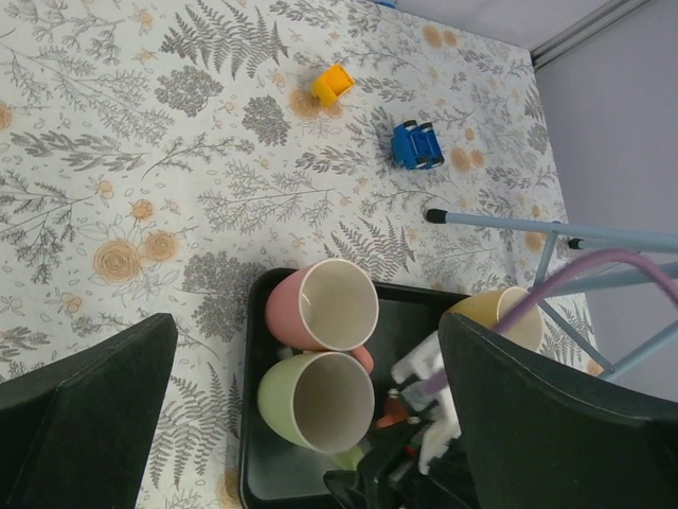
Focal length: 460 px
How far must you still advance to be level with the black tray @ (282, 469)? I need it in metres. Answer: In the gripper's forward direction, the gap from the tips to the black tray @ (282, 469) measures 0.048 m.
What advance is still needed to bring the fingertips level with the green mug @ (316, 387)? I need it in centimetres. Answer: The approach depth from the fingertips to the green mug @ (316, 387) is about 10.9 cm.
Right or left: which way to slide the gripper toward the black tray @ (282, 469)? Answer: The lateral correction needed for the black tray @ (282, 469) is to the left.
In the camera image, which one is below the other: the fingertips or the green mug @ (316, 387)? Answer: The green mug @ (316, 387) appears below the fingertips in the camera image.
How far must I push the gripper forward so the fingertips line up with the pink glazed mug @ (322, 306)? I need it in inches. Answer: The pink glazed mug @ (322, 306) lies ahead of the gripper tips, along the gripper axis, by 7.0 in.
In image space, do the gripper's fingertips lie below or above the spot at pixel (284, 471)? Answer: In the photo, the gripper's fingertips are above the spot at pixel (284, 471).
